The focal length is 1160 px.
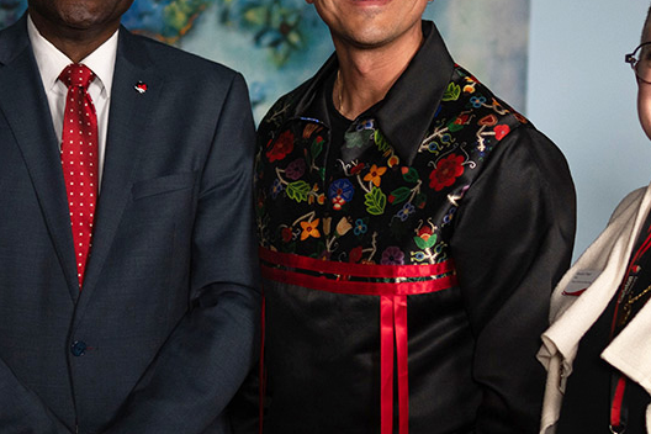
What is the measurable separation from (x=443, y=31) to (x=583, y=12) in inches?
17.1

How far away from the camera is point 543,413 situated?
1.85 m

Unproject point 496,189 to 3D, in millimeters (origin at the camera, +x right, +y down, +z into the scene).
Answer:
(280, -46, 1888)

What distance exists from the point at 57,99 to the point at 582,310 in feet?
3.13

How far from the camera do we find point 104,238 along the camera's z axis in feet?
6.28

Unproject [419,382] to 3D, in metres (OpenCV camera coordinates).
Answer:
(0.16, 0.27, 1.92)

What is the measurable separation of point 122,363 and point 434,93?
695 mm

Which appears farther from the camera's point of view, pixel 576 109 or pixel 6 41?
pixel 576 109

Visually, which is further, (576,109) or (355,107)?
(576,109)

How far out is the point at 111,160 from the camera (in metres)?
1.94

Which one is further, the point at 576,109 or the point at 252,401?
the point at 576,109

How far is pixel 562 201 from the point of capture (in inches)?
75.2

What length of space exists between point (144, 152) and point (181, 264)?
0.20m

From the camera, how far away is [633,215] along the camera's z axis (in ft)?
6.28

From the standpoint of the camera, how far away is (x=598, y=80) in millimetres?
3477

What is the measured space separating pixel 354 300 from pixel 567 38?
183cm

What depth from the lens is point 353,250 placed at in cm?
193

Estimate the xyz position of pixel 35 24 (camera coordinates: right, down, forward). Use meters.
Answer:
(-0.50, -0.34, 2.03)

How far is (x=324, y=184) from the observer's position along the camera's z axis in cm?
202

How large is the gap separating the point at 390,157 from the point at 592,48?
170 cm

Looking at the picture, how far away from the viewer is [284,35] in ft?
11.4
